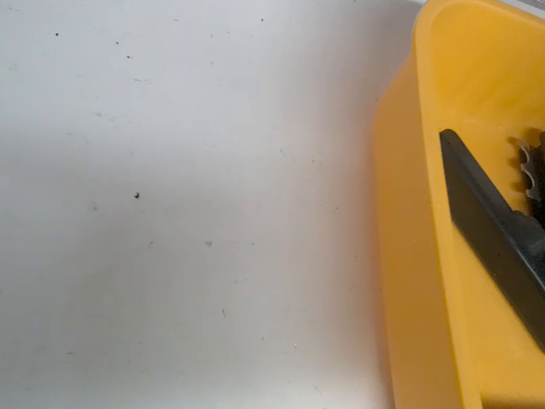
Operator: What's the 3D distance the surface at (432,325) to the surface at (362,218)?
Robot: 91 mm
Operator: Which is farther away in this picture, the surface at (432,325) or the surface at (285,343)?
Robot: The surface at (285,343)
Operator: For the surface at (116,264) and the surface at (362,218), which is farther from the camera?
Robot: The surface at (362,218)
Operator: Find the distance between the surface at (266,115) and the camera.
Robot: 254 mm
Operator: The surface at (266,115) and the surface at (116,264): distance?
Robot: 110 mm
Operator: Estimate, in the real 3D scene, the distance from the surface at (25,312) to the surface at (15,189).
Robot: 49 mm
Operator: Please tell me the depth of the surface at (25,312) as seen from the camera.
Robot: 178 mm
